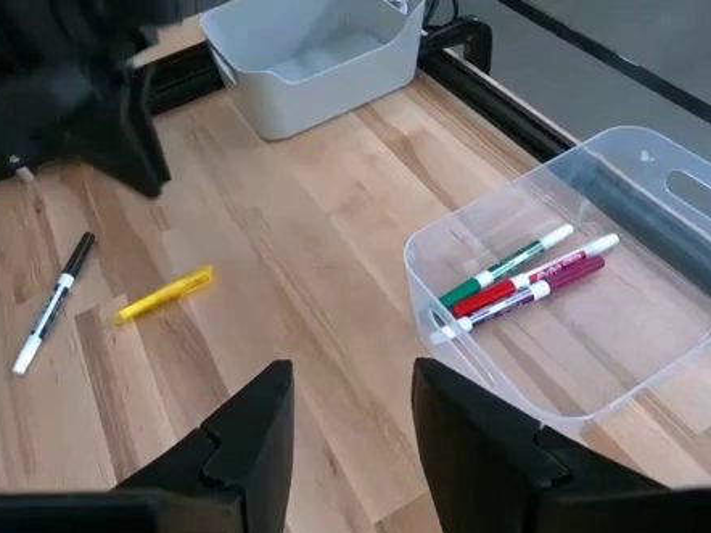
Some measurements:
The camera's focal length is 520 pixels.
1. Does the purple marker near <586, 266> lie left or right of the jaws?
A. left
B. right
B
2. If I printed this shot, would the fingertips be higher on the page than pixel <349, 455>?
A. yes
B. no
A
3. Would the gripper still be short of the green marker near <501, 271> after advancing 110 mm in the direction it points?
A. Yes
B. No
A
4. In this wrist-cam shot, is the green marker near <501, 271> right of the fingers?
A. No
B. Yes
B
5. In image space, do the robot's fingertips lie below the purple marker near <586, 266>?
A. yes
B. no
A
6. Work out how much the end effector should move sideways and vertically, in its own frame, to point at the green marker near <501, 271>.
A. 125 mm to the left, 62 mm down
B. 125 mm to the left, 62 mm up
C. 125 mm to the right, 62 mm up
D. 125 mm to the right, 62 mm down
D
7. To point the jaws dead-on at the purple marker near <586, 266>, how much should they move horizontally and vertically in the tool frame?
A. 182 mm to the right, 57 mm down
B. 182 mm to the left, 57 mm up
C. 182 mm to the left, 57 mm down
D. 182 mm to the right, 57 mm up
A
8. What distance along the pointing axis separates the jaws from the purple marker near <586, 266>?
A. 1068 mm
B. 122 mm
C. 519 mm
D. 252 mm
D
